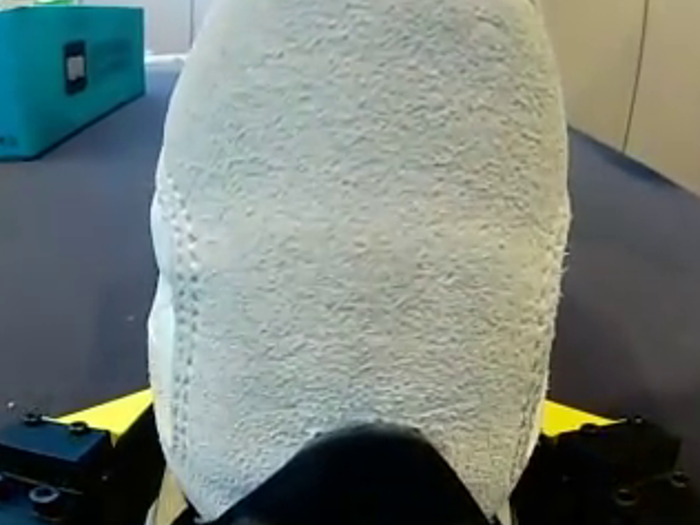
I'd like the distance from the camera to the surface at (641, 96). Roughly 209.1 cm
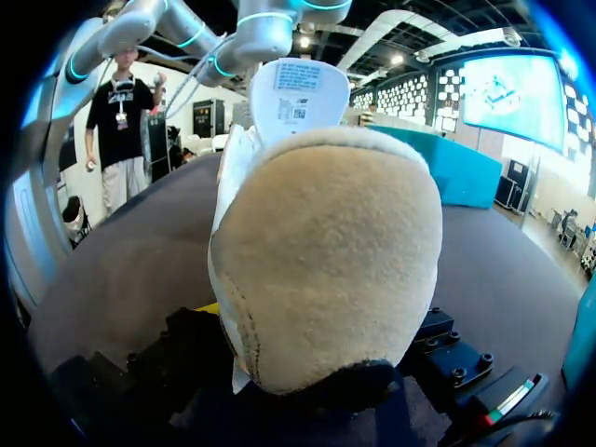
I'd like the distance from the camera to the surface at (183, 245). Roughly 18.9 cm
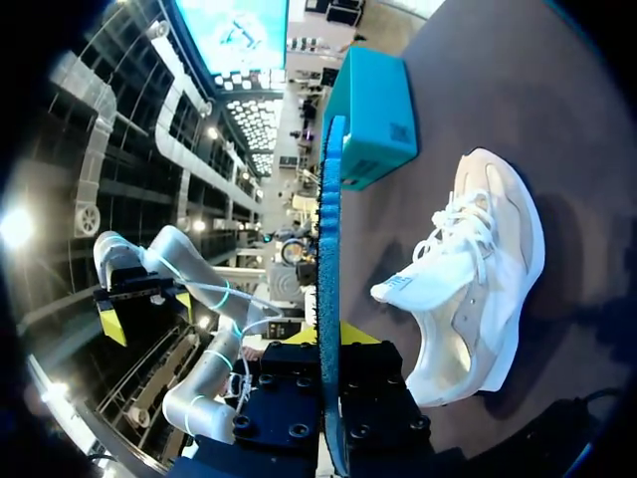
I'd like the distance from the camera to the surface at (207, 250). Roughly 644.9 cm
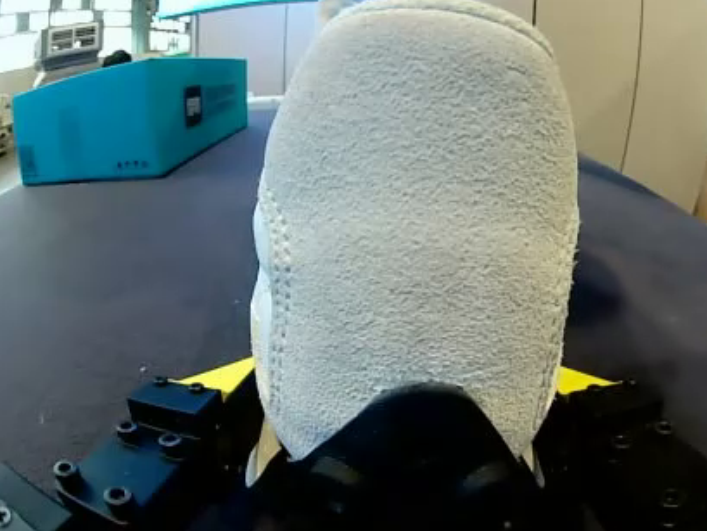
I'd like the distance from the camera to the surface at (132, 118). Roughly 34.7 cm
